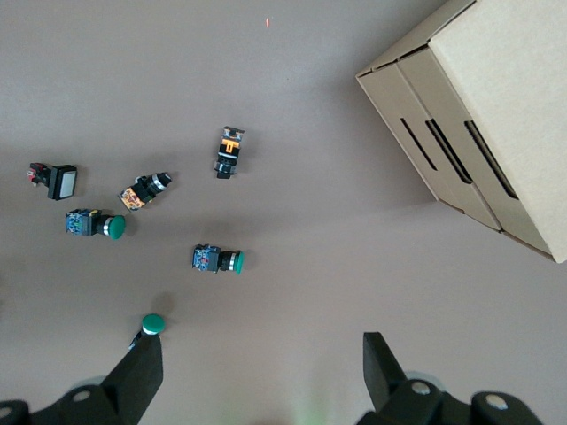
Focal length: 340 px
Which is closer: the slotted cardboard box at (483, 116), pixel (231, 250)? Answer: the slotted cardboard box at (483, 116)
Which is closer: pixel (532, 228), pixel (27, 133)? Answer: pixel (532, 228)
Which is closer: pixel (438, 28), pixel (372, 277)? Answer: pixel (438, 28)
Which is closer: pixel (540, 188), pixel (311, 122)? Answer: pixel (540, 188)
